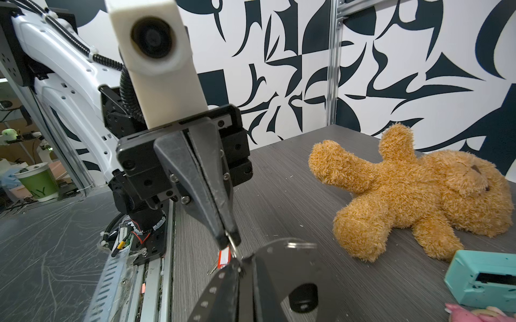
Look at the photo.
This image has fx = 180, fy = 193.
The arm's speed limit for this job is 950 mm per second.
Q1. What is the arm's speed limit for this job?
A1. The speed limit is 950 mm per second.

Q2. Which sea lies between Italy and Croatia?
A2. The Adriatic Sea

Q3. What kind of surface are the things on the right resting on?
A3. A dark grey wood-grain tabletop

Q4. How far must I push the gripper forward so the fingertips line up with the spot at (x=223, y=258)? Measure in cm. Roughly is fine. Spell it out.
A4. sixteen centimetres

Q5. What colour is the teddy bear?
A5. The teddy bear is golden brown.

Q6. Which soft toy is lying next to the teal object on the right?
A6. A teddy bear

